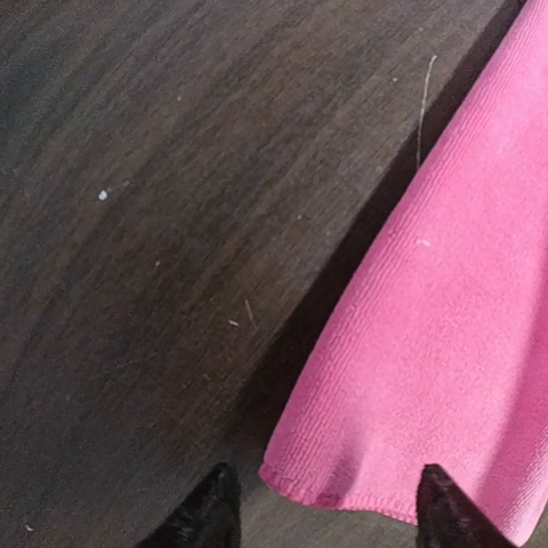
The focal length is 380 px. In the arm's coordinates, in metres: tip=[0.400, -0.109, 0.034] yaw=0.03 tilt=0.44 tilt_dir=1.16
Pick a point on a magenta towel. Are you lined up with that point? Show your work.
Magenta towel: at (469, 348)
Where the gripper would land: (321, 467)
Error right in the picture ~ 0.052 m
Error up in the picture ~ 0.030 m
Picture right, in the arm's axes = (cos(yaw), sin(yaw)) = (cos(0.03), sin(0.03)) = (1.000, 0.030)
Picture up, in the arm's axes = (-sin(yaw), cos(yaw)) = (-0.030, 1.000)
Move = error right * picture right + error up * picture up = 0.052 * (1.000, 0.030) + 0.030 * (-0.030, 1.000) = (0.051, 0.032) m
Goal = tip + move = (0.400, -0.109) + (0.051, 0.032) = (0.451, -0.077) m
Length of the move = sqrt(0.051**2 + 0.032**2) = 0.060 m
Lined up (within 0.02 m)? 0.060 >= 0.02, so no
